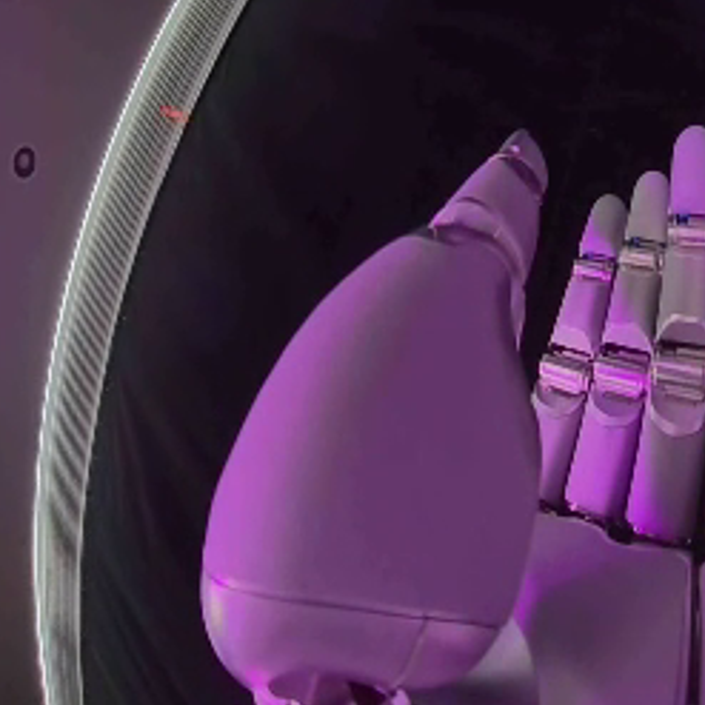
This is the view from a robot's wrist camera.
What is the Euclidean distance between the spot at pixel x=343, y=81 and the spot at pixel x=332, y=244 in metres? -> 0.317
What is the Euclidean distance between the spot at pixel x=649, y=12 and the spot at pixel x=352, y=149 in metres? -> 0.627
What is the Euclidean distance between the spot at pixel x=415, y=58 and the spot at pixel x=138, y=361 in metres? -> 0.985
Looking at this photo, what's the depth of the spot at pixel x=138, y=361 in metres? -> 1.106
